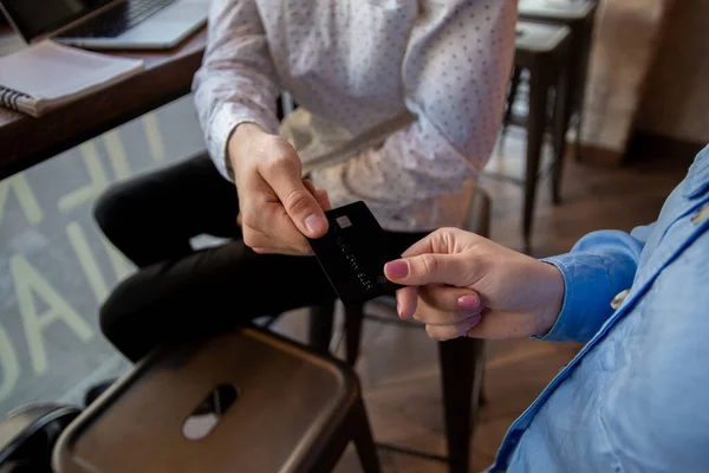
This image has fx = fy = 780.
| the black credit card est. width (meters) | 0.055 |
